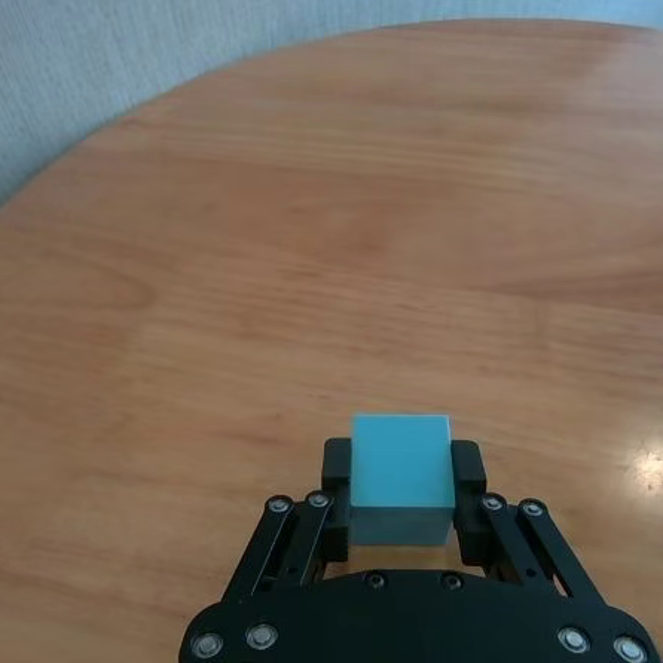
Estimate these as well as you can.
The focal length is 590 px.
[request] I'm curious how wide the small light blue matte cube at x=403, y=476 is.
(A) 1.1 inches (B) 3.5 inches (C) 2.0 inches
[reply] (A)
